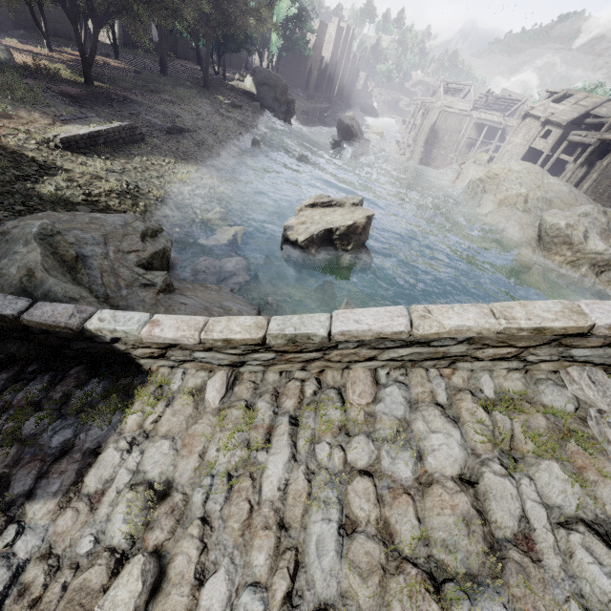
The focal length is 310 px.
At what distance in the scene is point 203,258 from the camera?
8.44m

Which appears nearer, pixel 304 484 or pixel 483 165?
pixel 304 484

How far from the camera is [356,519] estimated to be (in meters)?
2.26

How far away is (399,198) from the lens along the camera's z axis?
77.2ft

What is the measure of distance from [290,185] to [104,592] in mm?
17934

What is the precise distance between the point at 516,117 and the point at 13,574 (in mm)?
70641

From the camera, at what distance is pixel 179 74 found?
28.4m

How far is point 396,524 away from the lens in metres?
2.19

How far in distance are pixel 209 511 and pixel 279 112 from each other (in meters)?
39.2

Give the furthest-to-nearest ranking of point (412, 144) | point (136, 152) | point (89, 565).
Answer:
point (412, 144)
point (136, 152)
point (89, 565)

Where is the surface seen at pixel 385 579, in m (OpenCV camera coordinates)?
(0.51, 1.77, 1.97)

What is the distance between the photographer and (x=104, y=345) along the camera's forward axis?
11.8 feet

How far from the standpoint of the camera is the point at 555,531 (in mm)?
2041

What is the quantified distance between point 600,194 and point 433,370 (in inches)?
1411

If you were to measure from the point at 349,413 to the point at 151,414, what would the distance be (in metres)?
2.10

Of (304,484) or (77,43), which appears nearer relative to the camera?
(304,484)

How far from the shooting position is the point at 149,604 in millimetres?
2107

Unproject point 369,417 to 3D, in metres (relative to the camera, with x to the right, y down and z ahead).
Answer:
(0.60, 1.05, 2.87)

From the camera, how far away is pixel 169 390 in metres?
3.50

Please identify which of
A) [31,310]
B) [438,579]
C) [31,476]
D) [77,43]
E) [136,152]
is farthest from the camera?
[77,43]

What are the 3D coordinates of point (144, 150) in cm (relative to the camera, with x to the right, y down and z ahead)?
(-643, -620, 1222)

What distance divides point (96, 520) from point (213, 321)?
1957mm

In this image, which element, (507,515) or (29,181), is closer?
(507,515)
